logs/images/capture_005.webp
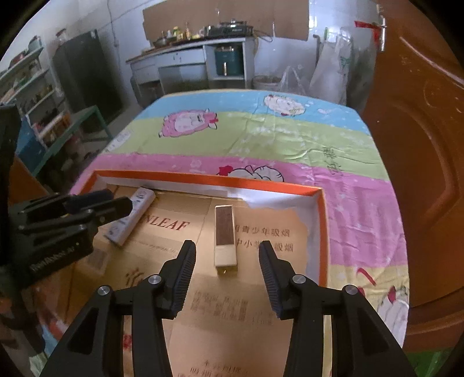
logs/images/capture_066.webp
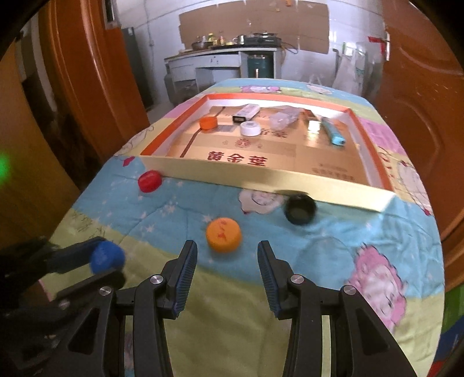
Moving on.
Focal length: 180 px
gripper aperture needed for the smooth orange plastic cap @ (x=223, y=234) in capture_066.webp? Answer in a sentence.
The span of the smooth orange plastic cap @ (x=223, y=234) in capture_066.webp from edge to edge is 3.0 cm.
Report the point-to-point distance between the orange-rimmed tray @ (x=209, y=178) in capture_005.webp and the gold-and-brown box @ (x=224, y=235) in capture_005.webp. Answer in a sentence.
A string stretched from the orange-rimmed tray @ (x=209, y=178) in capture_005.webp to the gold-and-brown box @ (x=224, y=235) in capture_005.webp would measure 6.0 cm.
